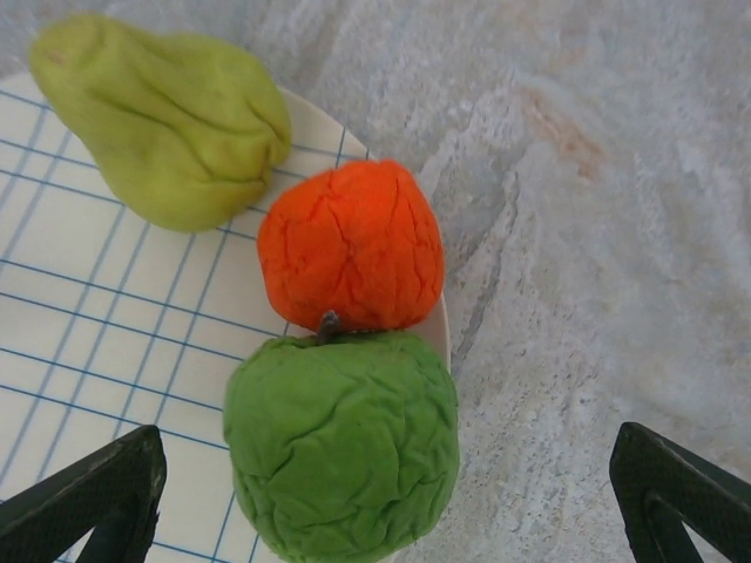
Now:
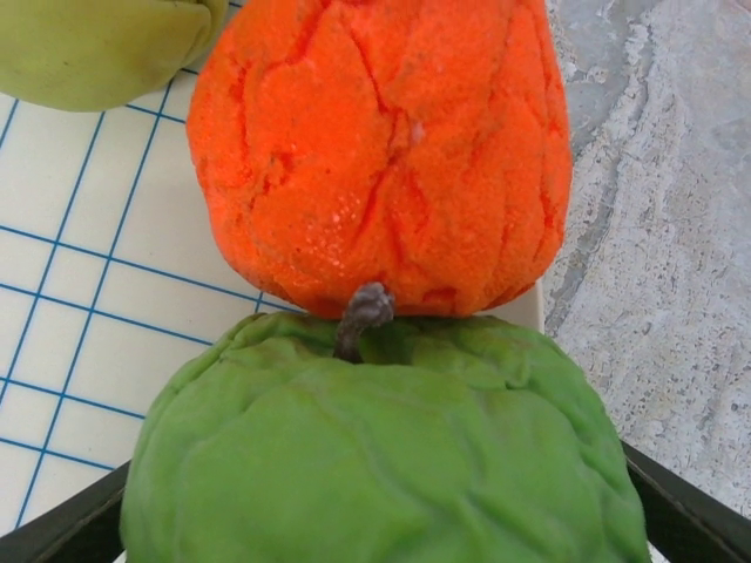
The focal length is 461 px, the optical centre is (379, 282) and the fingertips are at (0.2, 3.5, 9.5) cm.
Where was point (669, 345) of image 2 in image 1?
[538, 362]
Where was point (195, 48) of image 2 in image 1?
[255, 200]
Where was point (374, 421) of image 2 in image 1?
[334, 358]
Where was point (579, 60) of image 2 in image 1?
[474, 193]
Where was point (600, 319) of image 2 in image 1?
[493, 347]
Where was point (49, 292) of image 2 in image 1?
[162, 334]
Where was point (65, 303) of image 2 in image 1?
[170, 340]
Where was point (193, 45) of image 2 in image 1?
[255, 198]
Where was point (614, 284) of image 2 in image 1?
[501, 325]
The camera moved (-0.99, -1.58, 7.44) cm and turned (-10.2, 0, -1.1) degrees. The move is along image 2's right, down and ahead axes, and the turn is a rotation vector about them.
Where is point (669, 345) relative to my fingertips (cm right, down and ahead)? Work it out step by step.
In image 1: (538, 362)
Lens distortion: small
With the camera's turn undone = (538, 362) rotated by (10.2, 0, 1.1) degrees = (535, 282)
Shift in x = 535 - 669 = -134 px
Pixels from centre = 535 - 379 = 156 px
Depth = (focal length × move right - pixels from centre × move ahead) / shift = (461 × (-0.99) - 156 × 7.44) / (-134) = (-456.39 - 1160.64) / (-134) = -1617.03 / (-134) = 12.1 cm
Right of the camera = (x - centre x) × depth / focal length = (669 - 379) × 12.1 / 461 = 7.6 cm
Down from the camera = (y - centre y) × depth / focal length = (345 - 282) × 12.1 / 461 = 1.7 cm
From the fingertips = (right, down, depth) - fingertips = (7.6, 1.7, 12.1) - (0.2, 3.5, 9.5) = (7.4, -1.8, 2.6) cm
Between the fingers? no
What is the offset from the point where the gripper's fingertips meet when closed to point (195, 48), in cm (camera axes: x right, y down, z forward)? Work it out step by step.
In image 1: (255, 200)
Lens distortion: small
With the camera's turn undone = (255, 200) rotated by (10.2, 0, 1.1) degrees = (251, 109)
Shift in y = 109 - 48 = 61 px
Pixels from centre = 109 - 282 = -173 px
Depth = (focal length × move down - pixels from centre × move ahead) / shift = (461 × (-1.58) - (-173) × 7.44) / 61 = (-728.38 - (-1287.12)) / 61 = 558.74 / 61 = 9.2 cm
Right of the camera = (x - centre x) × depth / focal length = (195 - 379) × 9.2 / 461 = -3.7 cm
Down from the camera = (y - centre y) × depth / focal length = (48 - 282) × 9.2 / 461 = -4.7 cm
From the fingertips = (right, down, depth) - fingertips = (-3.7, -4.7, 9.2) - (0.2, 3.5, 9.5) = (-3.9, -8.2, -0.3) cm
Between the fingers? no
